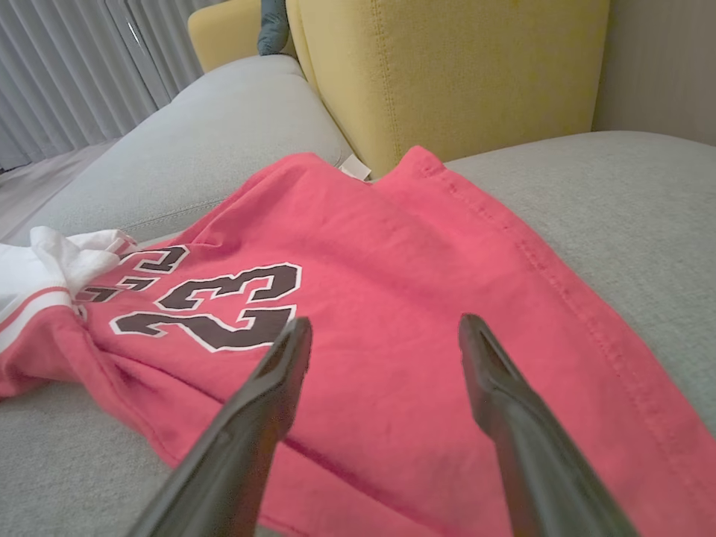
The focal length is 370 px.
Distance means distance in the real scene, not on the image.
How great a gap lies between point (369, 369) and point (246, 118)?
0.73 metres

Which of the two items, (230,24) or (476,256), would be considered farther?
(230,24)

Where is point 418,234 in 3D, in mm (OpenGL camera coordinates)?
(33, 18, -198)

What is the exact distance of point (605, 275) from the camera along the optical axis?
0.574ft

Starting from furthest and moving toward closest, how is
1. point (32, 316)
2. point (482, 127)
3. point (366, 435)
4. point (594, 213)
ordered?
point (482, 127)
point (594, 213)
point (32, 316)
point (366, 435)

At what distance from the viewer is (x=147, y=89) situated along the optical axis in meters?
3.22

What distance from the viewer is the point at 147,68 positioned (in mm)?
3145

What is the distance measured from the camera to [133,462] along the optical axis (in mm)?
142

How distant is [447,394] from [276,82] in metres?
1.25

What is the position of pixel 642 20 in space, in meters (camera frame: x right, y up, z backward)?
(0.318, 0.279, -0.400)

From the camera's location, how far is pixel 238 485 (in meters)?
0.06

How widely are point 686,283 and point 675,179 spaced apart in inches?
5.06

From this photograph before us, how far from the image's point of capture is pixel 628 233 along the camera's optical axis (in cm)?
19.9

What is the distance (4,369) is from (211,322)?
93 millimetres

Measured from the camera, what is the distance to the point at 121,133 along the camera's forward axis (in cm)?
331.9

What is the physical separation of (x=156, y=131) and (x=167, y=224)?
46.5cm

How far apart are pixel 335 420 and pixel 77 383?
0.474ft

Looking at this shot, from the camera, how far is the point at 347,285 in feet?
0.65

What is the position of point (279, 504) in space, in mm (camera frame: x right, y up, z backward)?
(-24, -73, -108)

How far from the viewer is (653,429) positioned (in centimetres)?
10.8

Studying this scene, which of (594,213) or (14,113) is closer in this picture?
(594,213)

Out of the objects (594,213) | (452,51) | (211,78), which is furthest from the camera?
(211,78)

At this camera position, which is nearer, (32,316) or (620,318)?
(620,318)
